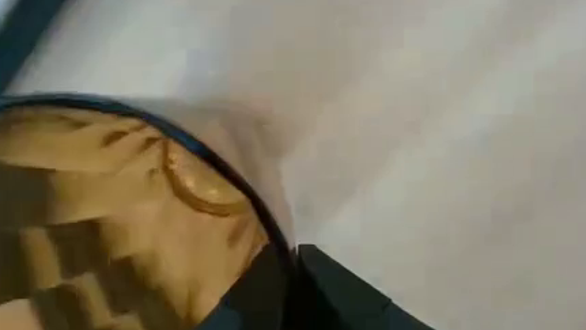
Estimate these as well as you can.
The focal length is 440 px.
(1) Could you estimate how far the point at 434,287 is from the camera?
Solution: 10.5 inches
(2) Depth to the point at 511,76, please.
Solution: 9.1 inches
(3) How much distance separates the camera from the point at 447,243?
Solution: 10.2 inches
(4) Between the point at 420,193 and the point at 136,6, what's the distance?
Solution: 7.3 inches
(5) Find the depth of the point at 136,6.
Solution: 9.1 inches
(6) What's the z-distance of the point at 420,193 from the camera?
Solution: 9.9 inches
(7) depth from camera for the point at 244,132
Solution: 9.7 inches
